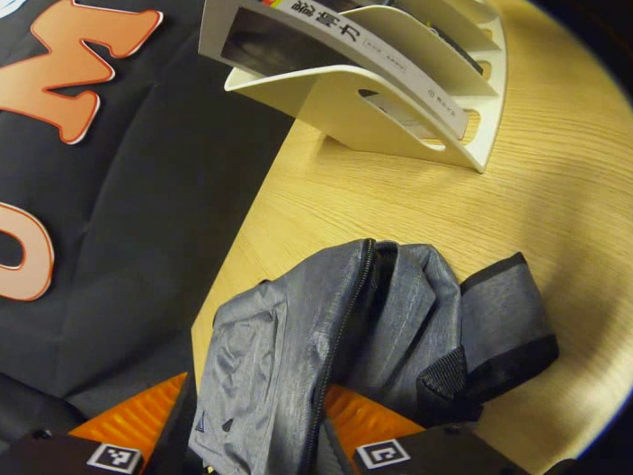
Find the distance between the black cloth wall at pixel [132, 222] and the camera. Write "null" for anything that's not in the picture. I'd estimate 50.2cm.
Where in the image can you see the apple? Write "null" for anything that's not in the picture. null
